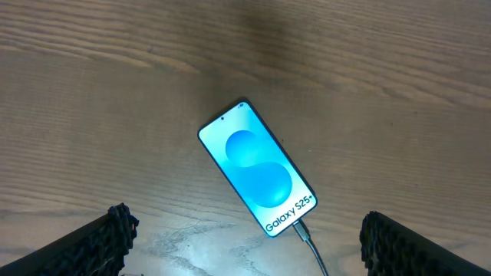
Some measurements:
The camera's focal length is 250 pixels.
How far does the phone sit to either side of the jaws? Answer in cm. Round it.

1 centimetre to the right.

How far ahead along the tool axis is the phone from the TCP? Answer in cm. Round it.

Around 18 centimetres.

